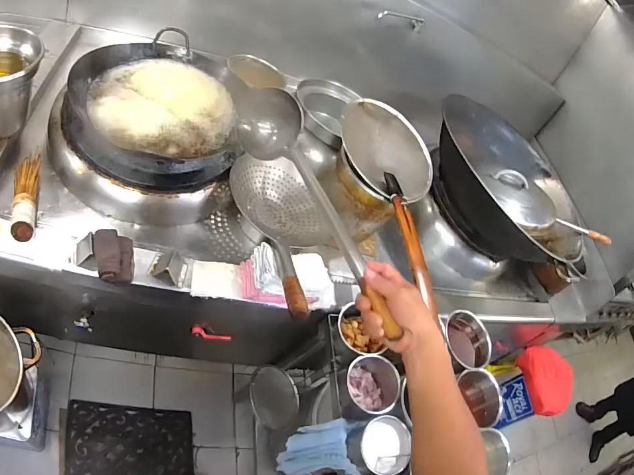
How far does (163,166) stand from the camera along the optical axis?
809 millimetres

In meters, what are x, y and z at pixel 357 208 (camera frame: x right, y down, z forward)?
(0.100, -0.070, 1.011)

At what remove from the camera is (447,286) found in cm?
128.3

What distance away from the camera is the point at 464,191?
4.058 feet

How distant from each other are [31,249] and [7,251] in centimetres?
5.1

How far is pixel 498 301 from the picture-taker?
136.1 centimetres

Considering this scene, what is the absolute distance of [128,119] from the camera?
2.555ft

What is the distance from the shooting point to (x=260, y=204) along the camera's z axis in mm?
1007

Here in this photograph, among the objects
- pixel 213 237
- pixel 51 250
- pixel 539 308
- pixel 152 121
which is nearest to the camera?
pixel 51 250

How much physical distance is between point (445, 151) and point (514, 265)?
502 mm

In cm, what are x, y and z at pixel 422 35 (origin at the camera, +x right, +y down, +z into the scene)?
(41.5, -71.9, 133.5)

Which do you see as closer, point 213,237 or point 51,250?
point 51,250

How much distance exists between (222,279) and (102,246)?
9.96 inches

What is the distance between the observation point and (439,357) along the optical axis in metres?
0.500

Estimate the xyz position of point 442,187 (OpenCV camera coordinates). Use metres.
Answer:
(0.417, -0.154, 1.294)

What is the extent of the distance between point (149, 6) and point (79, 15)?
0.841 ft

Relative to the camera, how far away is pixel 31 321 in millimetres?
919

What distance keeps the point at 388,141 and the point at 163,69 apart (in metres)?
0.627

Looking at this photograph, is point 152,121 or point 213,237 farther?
point 213,237

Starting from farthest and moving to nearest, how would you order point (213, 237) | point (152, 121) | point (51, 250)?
point (213, 237) → point (152, 121) → point (51, 250)

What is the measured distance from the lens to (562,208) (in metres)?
1.235

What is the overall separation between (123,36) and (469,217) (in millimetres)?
1287
